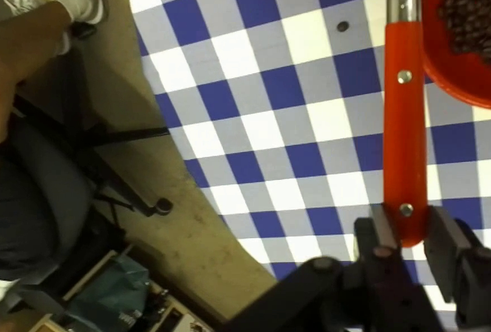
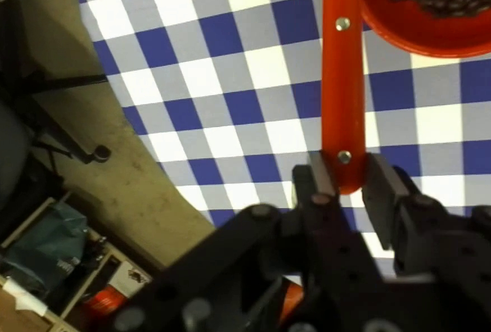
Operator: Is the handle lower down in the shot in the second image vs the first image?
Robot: no
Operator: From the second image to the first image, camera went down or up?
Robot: up
